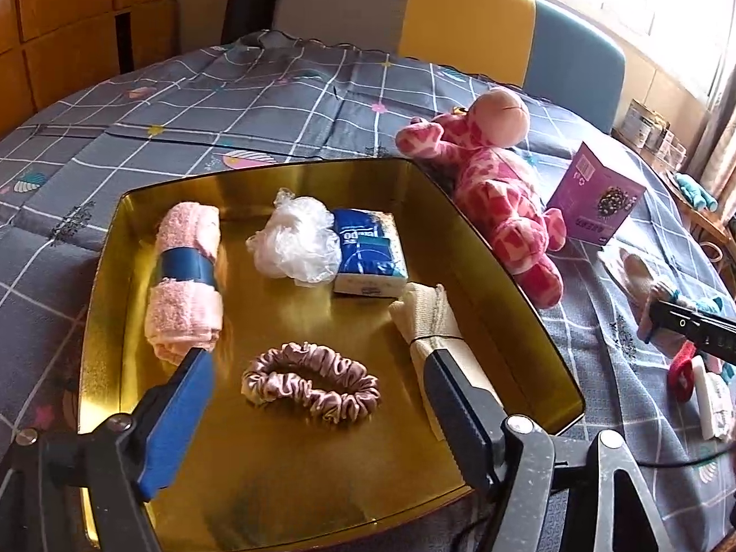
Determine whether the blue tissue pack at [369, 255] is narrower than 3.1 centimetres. No.
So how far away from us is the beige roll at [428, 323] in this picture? 21.9 centimetres.
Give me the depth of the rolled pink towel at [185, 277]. 22.3 centimetres.
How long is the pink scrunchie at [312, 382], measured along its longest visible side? 8.3 centimetres.
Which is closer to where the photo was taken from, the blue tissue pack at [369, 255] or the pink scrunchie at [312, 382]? The pink scrunchie.
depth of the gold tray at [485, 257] 24.0 centimetres.
